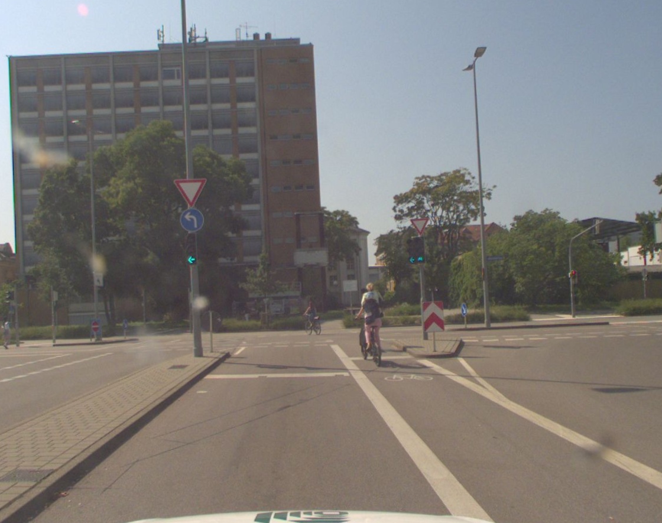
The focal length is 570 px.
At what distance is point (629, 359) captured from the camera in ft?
42.4

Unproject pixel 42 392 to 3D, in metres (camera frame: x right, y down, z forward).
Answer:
(-5.24, 2.34, 9.91)

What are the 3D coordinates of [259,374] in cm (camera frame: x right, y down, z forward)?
(-148, 229, 1152)

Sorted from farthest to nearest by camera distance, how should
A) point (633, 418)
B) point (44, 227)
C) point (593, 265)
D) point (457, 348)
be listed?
point (44, 227), point (593, 265), point (457, 348), point (633, 418)

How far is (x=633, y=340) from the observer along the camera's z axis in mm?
16362

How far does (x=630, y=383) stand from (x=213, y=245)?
47.7 metres

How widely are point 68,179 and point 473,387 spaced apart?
1946 inches

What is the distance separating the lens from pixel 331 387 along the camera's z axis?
9584mm

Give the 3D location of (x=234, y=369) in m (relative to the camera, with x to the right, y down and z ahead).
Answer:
(-2.19, 2.38, 12.53)

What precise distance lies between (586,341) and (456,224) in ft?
185

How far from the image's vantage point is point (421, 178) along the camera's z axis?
71.6m

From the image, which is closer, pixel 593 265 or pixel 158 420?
pixel 158 420

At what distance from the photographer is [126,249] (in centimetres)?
5078

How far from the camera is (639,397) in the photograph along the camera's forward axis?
848 cm

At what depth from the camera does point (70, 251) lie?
50.1 m

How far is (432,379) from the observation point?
1046 cm

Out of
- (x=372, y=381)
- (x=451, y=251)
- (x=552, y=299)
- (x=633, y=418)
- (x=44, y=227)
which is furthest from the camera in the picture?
(x=451, y=251)

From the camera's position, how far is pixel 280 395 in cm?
903

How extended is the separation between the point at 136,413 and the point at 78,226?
4893 centimetres

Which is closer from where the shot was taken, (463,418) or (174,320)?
(463,418)

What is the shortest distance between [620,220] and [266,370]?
73.4 m

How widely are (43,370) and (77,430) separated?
380 inches
